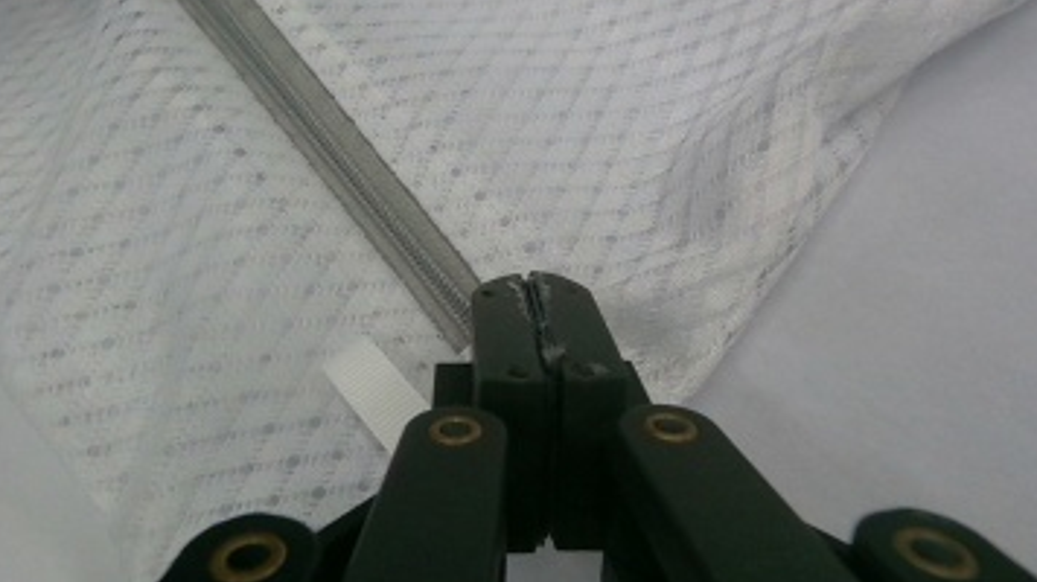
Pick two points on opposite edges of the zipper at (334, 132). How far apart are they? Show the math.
True span ≈ 1.2 cm
Opposite edges: (307, 155), (350, 121)
Span in the image = √((350 - 307)² + (155 - 121)²) = 55 px
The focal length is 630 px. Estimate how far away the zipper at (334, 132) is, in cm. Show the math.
Distance from the camera = focal length · true span / span in the image = 630 · 1.2 / 55 = 13.7 cm
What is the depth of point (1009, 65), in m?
0.12
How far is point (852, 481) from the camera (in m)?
0.10
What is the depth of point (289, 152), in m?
0.14
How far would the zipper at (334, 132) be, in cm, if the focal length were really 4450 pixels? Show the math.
Distance from the camera = focal length · true span / span in the image = 4450 · 1.2 / 55 = 97.1 cm
